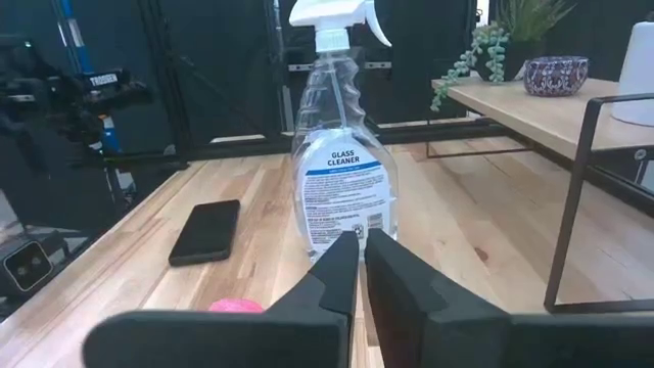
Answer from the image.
Input: Is point 513,47 at less than 40 inches from the camera? Write 1 for yes and 0 for no.
Output: 1
Input: Please tell me the depth of point 331,70 as seen from the camera.
Output: ~11.9 inches
Input: how far away is point 576,59 from the camera in this shot
Output: ~14.2 inches
Input: how far behind point 209,275, depth-wise, is point 167,133?
Output: ~16.0 inches
